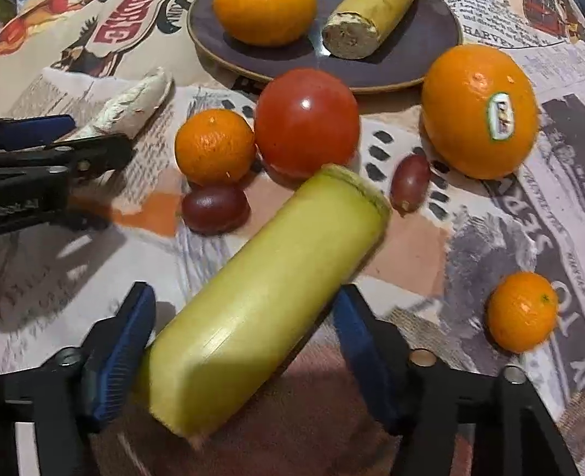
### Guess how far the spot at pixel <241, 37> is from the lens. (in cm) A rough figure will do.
17 cm

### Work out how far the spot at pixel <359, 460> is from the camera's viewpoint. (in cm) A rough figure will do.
10 cm

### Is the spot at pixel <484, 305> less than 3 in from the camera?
No

